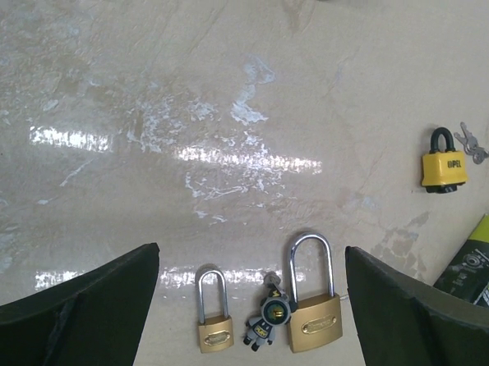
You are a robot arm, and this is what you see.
In the pointing direction, the distance still to close between the jaws and the medium padlock at pixel [314, 324] is 1.3 in.
Relative to the jaws, the side-to-side position of the astronaut charm at pixel [269, 317] is 0.4 in right.
The gap between the jaw tips and the small padlock at pixel [215, 332] is about 6.4 in.
The astronaut charm at pixel [269, 317] is at a depth of 11.3 in.
For the fingertips to be even with the yellow padlock at pixel [444, 168], the arm must advance 6.4 in.
Lining my fingers up with the medium padlock at pixel [314, 324] takes a sideways move of 2.1 in right.
With respect to the fingers, the yellow padlock at pixel [444, 168] is located on the right.
